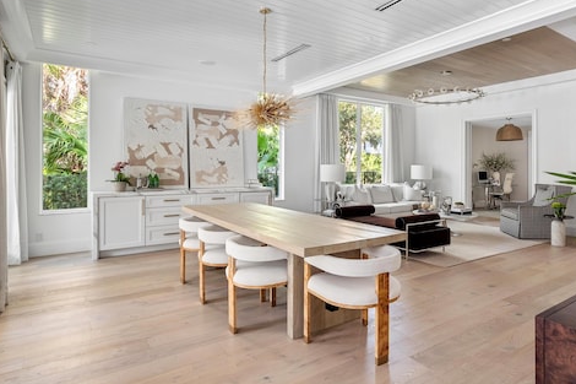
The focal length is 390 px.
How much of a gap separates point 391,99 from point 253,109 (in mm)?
5656

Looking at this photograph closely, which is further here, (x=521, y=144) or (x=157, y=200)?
(x=521, y=144)

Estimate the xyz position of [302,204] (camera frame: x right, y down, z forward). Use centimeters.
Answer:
(29, 22, 757)

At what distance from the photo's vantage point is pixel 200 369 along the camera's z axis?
2.48m

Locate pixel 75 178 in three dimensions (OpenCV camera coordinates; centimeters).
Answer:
(-299, -21, 575)

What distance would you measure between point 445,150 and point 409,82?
7.94 ft

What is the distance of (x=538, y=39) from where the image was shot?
4.59m

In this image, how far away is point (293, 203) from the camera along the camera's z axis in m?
7.45

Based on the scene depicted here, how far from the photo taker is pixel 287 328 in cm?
299

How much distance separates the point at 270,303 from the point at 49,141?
4.11m

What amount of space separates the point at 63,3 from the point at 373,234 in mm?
3360

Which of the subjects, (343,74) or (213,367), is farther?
(343,74)

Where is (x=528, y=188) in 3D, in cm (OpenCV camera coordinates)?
(701, -11, 1085)

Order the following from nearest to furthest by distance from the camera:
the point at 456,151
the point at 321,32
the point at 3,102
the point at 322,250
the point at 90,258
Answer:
the point at 322,250 → the point at 3,102 → the point at 321,32 → the point at 90,258 → the point at 456,151

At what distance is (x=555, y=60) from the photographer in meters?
5.53

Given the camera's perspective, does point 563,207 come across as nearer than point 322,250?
No

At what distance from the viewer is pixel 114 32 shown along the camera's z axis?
4273 millimetres

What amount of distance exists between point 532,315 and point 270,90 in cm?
509

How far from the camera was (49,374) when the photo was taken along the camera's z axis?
2492 mm

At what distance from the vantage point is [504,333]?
2.80 meters

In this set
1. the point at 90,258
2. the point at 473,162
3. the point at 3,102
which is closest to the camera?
the point at 3,102

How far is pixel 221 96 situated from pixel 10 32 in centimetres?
303

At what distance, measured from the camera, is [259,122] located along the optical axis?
383 centimetres
